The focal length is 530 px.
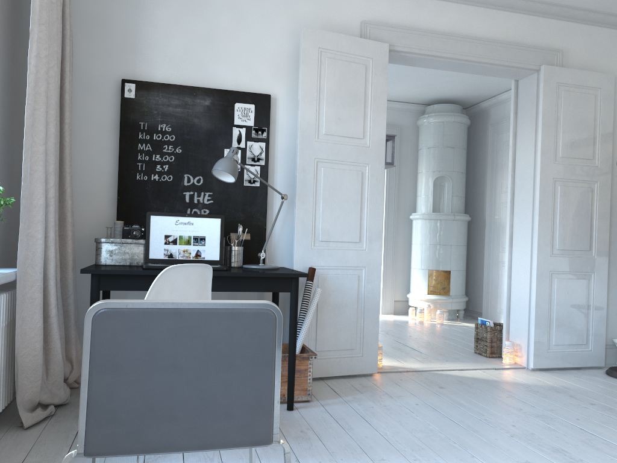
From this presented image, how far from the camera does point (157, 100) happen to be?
3.40m

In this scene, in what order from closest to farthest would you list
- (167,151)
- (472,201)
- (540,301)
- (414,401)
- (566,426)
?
(566,426) → (414,401) → (167,151) → (540,301) → (472,201)

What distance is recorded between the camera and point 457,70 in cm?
420

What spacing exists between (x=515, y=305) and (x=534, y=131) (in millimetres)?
1393

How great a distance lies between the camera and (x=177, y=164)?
3.43 metres

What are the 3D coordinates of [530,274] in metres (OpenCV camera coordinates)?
(1.74, 0.26, 4.18)

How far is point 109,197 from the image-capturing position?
11.1ft

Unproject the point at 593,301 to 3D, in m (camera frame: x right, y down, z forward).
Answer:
(2.26, 0.48, 4.23)

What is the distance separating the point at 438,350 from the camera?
15.6 ft

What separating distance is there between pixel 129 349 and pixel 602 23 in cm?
461

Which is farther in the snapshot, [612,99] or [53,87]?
[612,99]

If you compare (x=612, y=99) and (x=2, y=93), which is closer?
(x=2, y=93)

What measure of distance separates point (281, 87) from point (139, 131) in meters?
1.00

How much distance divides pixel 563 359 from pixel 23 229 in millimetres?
3830

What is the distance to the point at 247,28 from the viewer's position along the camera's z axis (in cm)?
359

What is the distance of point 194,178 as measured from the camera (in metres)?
3.46

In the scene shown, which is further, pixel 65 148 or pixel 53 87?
pixel 65 148

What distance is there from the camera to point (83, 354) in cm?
113

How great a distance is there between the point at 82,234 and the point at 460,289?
4.79 m

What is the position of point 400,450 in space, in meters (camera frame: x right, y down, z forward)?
(0.42, 0.95, 2.42)

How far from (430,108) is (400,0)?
3163 mm

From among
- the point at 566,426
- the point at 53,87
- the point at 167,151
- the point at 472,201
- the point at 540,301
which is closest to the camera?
the point at 53,87

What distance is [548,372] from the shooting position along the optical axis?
406cm
